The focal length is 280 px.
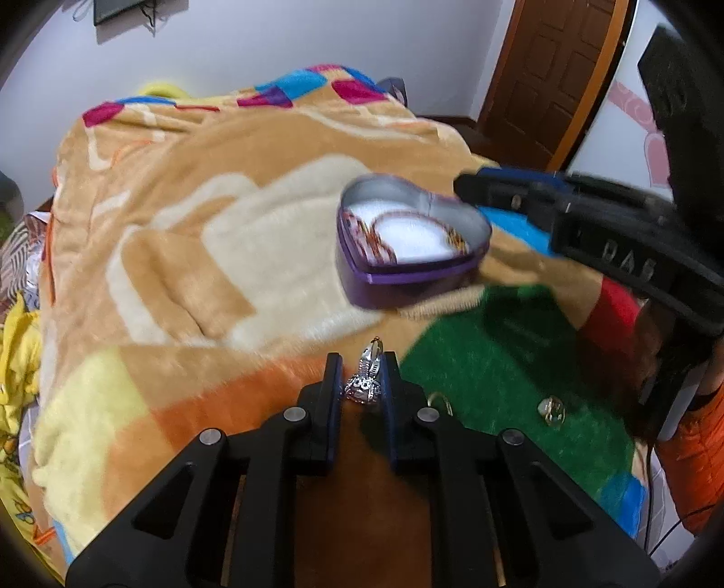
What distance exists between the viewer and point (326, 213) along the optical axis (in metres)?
0.204

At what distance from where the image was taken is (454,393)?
0.127 meters

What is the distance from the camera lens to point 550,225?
8.4 cm

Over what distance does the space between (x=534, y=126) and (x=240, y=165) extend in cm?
192.1

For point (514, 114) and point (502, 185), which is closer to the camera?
point (502, 185)

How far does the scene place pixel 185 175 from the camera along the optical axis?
0.192 metres

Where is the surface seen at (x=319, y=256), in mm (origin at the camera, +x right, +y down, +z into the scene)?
(-28, -23, 177)

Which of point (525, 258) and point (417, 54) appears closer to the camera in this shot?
point (525, 258)

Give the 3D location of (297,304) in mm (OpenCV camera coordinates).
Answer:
(-36, 7, 152)

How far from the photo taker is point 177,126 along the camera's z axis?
0.324 meters

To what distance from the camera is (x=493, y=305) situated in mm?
154

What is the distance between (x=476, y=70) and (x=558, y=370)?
215.7cm

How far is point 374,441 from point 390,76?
1715mm

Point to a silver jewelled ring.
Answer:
[364, 384]

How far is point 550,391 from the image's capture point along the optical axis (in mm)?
126

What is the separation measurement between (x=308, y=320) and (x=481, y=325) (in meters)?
0.098

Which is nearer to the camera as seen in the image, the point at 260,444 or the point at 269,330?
the point at 260,444

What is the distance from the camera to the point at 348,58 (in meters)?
1.037
